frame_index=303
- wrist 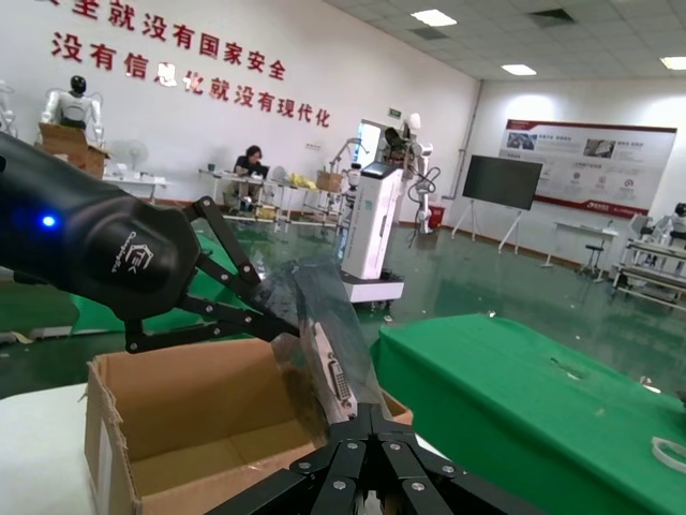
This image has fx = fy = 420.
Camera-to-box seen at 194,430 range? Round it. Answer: The camera is separated from the box seen at 194,430 by 0.6 meters.
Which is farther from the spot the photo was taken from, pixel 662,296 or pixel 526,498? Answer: Of pixel 662,296 and pixel 526,498, the one farther from the camera is pixel 662,296.
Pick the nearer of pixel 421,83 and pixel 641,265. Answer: Of pixel 421,83 and pixel 641,265, the lower depth value goes to pixel 641,265.
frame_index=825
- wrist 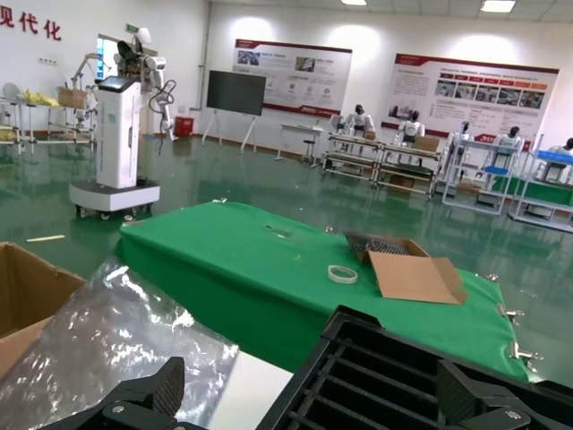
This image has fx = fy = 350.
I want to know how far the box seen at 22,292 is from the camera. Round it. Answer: The depth of the box seen at 22,292 is 0.6 meters.
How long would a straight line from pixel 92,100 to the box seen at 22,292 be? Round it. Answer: The actual distance between pixel 92,100 and the box seen at 22,292 is close to 6.1 meters.
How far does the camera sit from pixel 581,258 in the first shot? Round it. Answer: The camera depth at pixel 581,258 in the first shot is 6.7 meters.
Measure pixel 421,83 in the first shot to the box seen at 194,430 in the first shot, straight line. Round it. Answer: The real-world distance between pixel 421,83 in the first shot and the box seen at 194,430 in the first shot is approximately 7.9 meters.
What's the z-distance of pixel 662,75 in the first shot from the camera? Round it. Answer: Along the camera's viewing axis, pixel 662,75 in the first shot is 6.0 meters out.
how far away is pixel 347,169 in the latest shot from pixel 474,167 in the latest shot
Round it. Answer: The estimated distance from pixel 347,169 in the latest shot to pixel 474,167 in the latest shot is 2.2 meters.
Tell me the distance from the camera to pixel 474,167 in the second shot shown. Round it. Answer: The z-distance from the camera to pixel 474,167 in the second shot shown is 5.9 meters.
